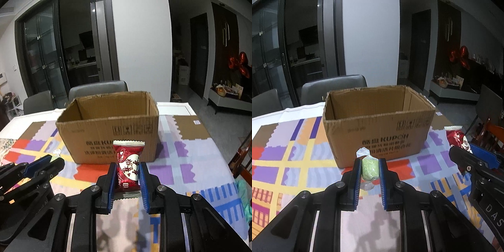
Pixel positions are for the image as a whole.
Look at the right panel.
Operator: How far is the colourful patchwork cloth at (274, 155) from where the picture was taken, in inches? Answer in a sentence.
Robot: The estimated depth of the colourful patchwork cloth at (274, 155) from the camera is 11.5 in.
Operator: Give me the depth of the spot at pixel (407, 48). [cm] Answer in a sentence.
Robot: Seen from the camera, the spot at pixel (407, 48) lies at a depth of 294.2 cm.
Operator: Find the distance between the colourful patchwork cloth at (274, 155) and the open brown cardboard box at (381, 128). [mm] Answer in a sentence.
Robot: In the real scene, the colourful patchwork cloth at (274, 155) and the open brown cardboard box at (381, 128) are separated by 385 mm, point to point.
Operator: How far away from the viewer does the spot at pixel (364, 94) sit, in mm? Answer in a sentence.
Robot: The spot at pixel (364, 94) lies at roughly 332 mm from the camera.
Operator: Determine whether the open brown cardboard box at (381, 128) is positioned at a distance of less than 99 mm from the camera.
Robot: No.
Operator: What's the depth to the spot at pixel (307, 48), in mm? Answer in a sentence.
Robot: The spot at pixel (307, 48) sits 2474 mm from the camera.
